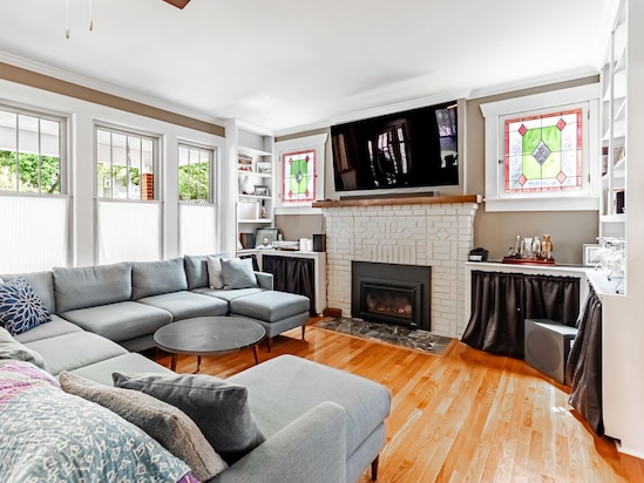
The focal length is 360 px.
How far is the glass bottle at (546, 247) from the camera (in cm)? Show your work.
Endpoints: (546, 234), (546, 260)
Actual size: about 25.1 cm
Apparent size = 260 - 234 = 26 px
Distance = focal length * actual size / apparent size = 360 * 25.1 / 26 = 347.5 cm
